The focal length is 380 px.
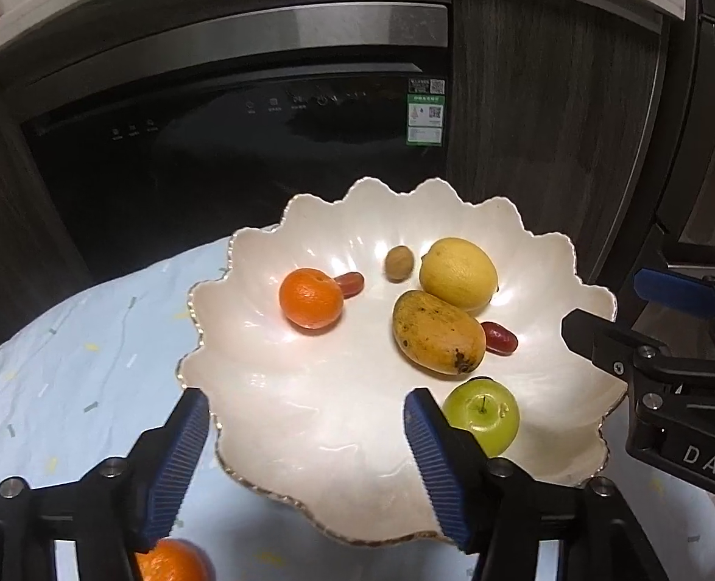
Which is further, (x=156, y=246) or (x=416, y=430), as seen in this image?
(x=156, y=246)

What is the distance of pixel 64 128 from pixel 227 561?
1.760 ft

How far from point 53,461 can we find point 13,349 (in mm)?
153

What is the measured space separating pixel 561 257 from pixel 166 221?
1.641 ft

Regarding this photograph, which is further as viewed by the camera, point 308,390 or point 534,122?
point 534,122

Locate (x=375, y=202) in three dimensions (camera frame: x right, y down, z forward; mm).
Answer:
(17, -76, 318)

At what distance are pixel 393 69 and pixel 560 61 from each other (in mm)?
210

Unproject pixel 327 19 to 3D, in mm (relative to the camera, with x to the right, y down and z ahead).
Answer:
(-21, -281, 314)

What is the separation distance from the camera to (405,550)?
0.576 feet

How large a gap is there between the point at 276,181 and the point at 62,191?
0.34 m

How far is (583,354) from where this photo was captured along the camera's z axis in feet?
0.44

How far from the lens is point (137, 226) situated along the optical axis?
1.610ft

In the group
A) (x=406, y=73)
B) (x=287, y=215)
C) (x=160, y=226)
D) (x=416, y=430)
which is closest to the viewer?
(x=416, y=430)

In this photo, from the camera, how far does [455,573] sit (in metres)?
0.16

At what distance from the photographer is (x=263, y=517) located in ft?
0.62

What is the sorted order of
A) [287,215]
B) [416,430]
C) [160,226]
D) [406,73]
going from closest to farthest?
[416,430] < [287,215] < [406,73] < [160,226]

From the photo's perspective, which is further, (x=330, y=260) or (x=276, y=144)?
(x=276, y=144)

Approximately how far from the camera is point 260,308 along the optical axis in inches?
10.52

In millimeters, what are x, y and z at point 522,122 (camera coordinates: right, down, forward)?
(212, -207, 402)

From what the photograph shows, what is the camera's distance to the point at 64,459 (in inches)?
7.53

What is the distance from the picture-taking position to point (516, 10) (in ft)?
0.99

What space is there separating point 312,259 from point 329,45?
9.39 inches

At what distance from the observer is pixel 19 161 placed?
0.37m
